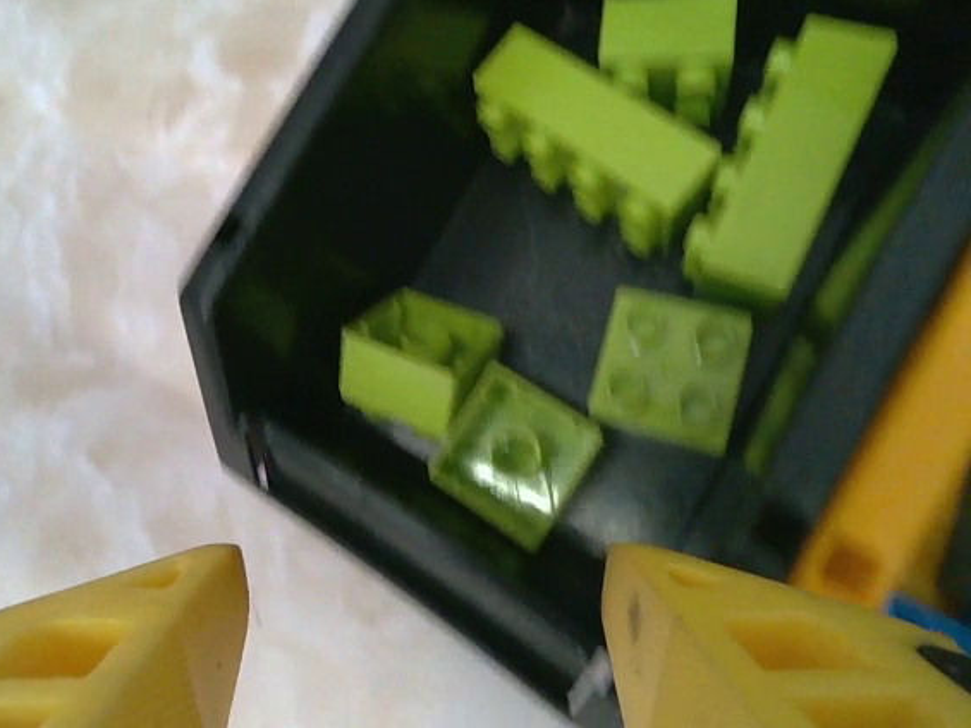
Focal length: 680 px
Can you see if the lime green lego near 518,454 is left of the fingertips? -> no
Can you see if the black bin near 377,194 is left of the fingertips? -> yes
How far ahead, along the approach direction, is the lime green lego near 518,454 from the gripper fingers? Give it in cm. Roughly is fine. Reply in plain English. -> The approach depth from the fingertips to the lime green lego near 518,454 is about 7 centimetres.
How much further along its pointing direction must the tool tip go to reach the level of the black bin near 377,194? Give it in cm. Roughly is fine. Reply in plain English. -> The approach-axis offset between the TCP and the black bin near 377,194 is 10 centimetres.
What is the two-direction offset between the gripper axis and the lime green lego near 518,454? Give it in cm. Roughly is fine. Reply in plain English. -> In the gripper's frame, pointing the fingers straight at the lime green lego near 518,454 calls for a shift of 2 centimetres to the right and 3 centimetres down.
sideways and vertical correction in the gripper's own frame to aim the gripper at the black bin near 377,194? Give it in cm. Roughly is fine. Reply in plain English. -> In the gripper frame, pointing the fingers straight at the black bin near 377,194 calls for a shift of 1 centimetre to the left and 3 centimetres up.
